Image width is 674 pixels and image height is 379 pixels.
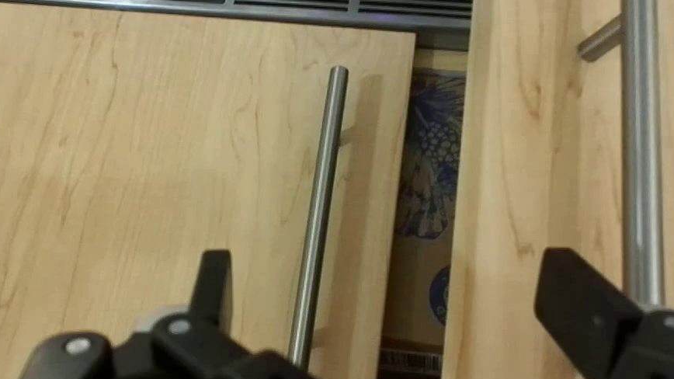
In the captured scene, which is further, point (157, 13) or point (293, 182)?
point (157, 13)

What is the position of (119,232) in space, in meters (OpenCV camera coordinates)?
(-0.141, 0.028, 0.356)

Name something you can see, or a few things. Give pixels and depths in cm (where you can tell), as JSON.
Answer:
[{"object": "flat door", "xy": [92, 169], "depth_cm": 37.4}, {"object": "printed box", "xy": [429, 161], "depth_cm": 39.2}, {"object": "ajar door", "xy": [510, 208]}]

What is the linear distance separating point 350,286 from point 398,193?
7.9 cm

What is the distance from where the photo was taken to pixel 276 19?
0.41 m

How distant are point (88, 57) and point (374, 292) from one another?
0.27 m

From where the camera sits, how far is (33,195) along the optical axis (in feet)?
1.21

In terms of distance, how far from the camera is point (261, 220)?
1.161ft

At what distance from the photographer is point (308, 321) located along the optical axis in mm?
301

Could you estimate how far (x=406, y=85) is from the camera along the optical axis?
38.8 cm

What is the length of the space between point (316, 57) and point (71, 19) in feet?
0.62

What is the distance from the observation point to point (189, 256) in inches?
13.69

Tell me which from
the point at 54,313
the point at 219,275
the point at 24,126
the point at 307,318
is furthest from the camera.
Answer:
the point at 24,126

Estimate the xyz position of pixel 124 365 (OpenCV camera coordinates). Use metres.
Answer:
(-0.041, 0.034, 0.106)

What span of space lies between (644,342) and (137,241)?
0.30 meters

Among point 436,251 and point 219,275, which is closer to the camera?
point 219,275

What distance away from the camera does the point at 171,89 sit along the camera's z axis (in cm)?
39.3

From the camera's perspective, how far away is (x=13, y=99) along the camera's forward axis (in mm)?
398
